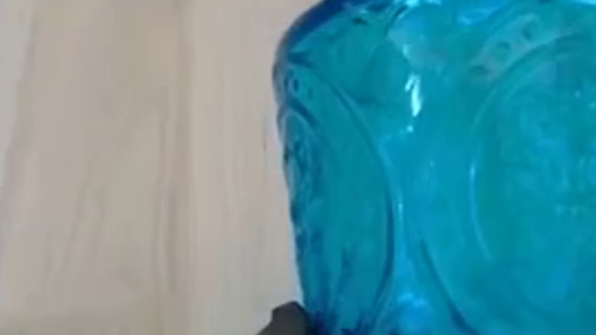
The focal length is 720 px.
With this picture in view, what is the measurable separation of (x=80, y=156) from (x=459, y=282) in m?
0.14

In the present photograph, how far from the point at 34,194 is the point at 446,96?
0.14m

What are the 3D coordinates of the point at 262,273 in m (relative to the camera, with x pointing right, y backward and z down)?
(-0.008, -0.182, 0.026)

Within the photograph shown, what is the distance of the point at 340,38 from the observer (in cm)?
9.9

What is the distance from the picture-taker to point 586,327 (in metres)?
0.09

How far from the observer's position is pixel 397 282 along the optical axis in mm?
91

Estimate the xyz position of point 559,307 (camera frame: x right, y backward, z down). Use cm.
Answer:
(3.3, -8.5, 1.7)

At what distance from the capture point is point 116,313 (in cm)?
18.0

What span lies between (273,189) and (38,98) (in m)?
0.07

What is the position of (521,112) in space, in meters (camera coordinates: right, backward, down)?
(0.028, -0.088, -0.007)

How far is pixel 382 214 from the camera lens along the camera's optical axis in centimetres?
9.3

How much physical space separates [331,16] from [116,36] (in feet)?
0.47

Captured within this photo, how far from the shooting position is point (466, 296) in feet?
0.29

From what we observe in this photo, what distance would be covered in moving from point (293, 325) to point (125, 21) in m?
0.16

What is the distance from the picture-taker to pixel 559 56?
0.288 feet

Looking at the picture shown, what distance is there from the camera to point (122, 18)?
9.22 inches

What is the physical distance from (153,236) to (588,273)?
0.13 m

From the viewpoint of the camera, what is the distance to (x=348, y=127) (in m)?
0.10
